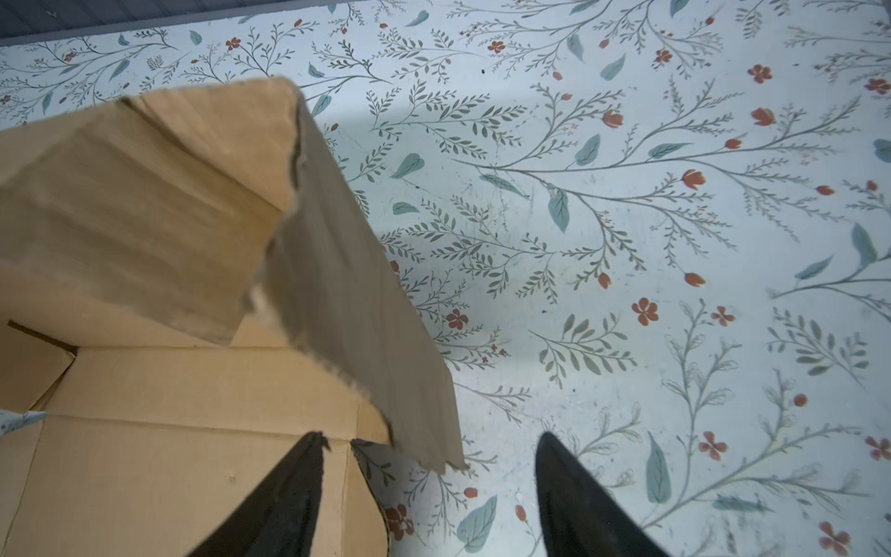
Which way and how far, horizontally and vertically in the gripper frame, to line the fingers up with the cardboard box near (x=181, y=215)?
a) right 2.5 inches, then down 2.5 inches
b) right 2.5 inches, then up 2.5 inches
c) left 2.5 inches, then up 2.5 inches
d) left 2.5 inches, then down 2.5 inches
c) left 2.5 inches, then up 2.5 inches
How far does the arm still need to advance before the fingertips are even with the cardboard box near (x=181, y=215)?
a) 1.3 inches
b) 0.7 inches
b) 0.7 inches
